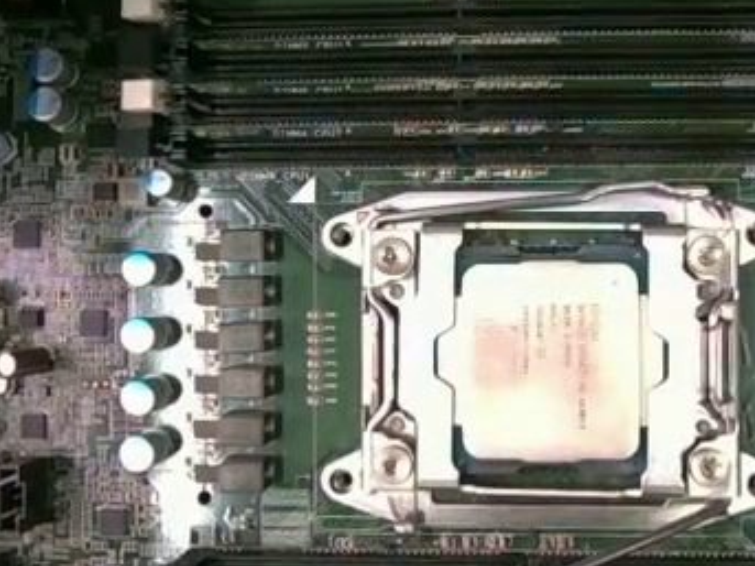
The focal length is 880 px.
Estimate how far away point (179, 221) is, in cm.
20.2
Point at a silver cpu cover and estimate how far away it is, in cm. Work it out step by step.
Pixel: (544, 214)
Edge pixels: (362, 358), (738, 358)
Span in the image = 738 − 362 = 376 px
True span ≈ 8.3 cm
Distance from the camera = focal length × true span / span in the image = 880 × 8.3 / 376 = 19.4 cm
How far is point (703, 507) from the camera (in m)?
0.193
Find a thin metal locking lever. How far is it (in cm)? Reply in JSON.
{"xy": [652, 542], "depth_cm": 19.4}
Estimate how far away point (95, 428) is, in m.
0.202
